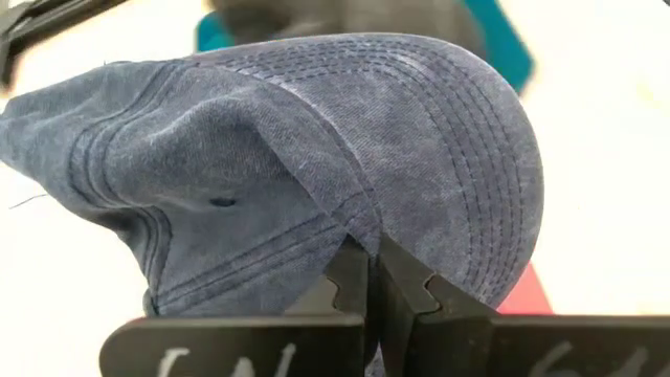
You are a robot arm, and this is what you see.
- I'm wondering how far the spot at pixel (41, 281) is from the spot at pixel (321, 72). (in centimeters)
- About 35.9 cm
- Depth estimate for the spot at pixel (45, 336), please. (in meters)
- About 0.288 m
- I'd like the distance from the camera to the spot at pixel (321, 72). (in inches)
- About 4.1 in
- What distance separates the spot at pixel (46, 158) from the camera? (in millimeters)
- About 108 mm
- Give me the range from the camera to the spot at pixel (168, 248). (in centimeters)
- About 11.7 cm
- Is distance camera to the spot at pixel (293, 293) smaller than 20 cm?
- Yes
